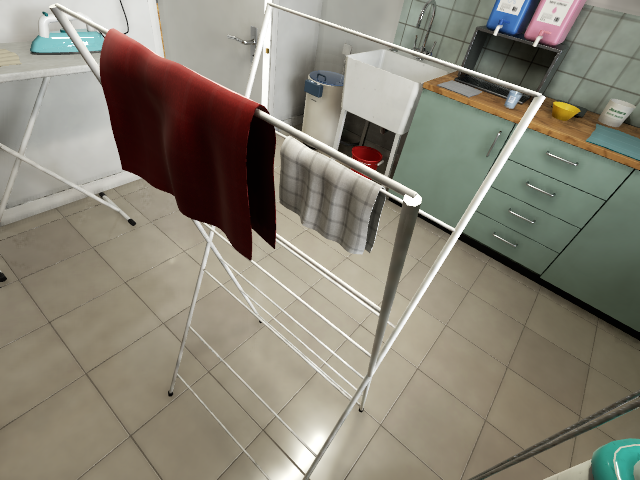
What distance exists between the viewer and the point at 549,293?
2084 mm

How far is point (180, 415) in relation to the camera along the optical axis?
1.285 m

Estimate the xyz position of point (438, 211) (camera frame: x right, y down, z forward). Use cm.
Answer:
(79.9, -19.2, 227.3)

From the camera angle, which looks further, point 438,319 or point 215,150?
point 438,319

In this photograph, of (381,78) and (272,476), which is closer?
(272,476)

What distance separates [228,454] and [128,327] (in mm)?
718

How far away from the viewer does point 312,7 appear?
271.6cm

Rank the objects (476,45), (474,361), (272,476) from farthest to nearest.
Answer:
1. (476,45)
2. (474,361)
3. (272,476)

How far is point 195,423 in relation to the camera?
50.10 inches

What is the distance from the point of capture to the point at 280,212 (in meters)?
2.279

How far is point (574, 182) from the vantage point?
1.708 meters

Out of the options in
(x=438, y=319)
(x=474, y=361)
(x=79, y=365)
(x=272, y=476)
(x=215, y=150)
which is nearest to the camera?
(x=215, y=150)

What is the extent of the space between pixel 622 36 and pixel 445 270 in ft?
5.063

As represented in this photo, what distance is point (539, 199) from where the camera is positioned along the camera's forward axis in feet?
6.056

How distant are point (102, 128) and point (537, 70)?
264.7cm

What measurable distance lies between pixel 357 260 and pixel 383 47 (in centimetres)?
173.7

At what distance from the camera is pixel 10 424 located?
118.5cm

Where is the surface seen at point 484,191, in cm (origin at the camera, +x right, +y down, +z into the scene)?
(28.5, -8.4, 58.5)

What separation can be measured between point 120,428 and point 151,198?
4.612 feet

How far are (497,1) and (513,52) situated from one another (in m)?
0.367

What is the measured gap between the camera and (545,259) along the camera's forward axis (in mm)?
1969

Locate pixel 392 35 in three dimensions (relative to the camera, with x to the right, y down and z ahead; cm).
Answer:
(54.5, -153.8, 253.4)

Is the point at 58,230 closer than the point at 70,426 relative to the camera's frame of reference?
No
